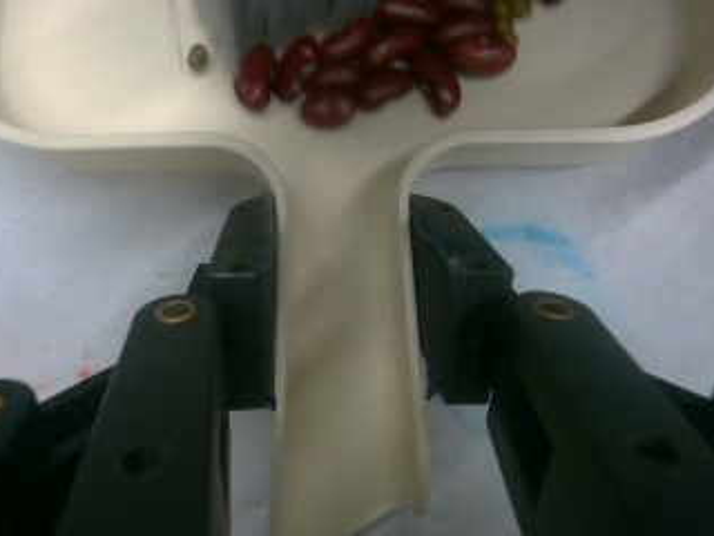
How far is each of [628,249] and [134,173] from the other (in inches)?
4.68

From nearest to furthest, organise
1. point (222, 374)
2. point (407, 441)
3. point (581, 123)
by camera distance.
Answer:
point (222, 374)
point (407, 441)
point (581, 123)

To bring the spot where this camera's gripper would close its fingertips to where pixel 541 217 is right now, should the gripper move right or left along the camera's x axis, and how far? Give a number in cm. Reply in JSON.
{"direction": "right", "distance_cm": 4.8}

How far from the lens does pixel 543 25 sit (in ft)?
0.397

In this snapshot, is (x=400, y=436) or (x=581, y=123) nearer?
(x=400, y=436)

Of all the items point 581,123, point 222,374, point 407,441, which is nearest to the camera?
point 222,374

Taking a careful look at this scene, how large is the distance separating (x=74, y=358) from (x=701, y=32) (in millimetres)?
159

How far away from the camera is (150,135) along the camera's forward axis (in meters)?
0.089

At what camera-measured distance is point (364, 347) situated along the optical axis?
102mm

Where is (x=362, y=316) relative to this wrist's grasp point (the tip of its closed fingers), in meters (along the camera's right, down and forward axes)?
(0.006, 0.015, -0.004)

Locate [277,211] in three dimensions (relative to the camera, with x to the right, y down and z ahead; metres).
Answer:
(-0.015, -0.011, 0.091)

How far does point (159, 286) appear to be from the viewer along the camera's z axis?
0.111 meters

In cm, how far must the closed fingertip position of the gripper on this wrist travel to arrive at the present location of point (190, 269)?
3.5

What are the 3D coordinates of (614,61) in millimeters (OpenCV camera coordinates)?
(61, -49, 120)

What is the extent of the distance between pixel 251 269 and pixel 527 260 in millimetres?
72

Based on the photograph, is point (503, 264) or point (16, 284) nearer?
point (503, 264)

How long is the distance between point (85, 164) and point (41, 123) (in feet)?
0.069

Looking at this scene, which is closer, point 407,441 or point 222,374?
point 222,374

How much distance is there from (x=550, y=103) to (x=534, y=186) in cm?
1.9

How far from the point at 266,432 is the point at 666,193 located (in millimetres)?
108

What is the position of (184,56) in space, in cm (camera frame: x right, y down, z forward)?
(-4.2, -5.1, 11.4)

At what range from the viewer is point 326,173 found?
0.109m

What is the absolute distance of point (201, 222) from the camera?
11.3 centimetres

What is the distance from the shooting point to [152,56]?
11.3 cm

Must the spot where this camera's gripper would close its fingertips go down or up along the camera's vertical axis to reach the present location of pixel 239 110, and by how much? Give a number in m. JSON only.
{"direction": "up", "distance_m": 0.032}

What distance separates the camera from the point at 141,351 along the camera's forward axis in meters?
0.058

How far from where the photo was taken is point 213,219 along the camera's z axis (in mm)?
112
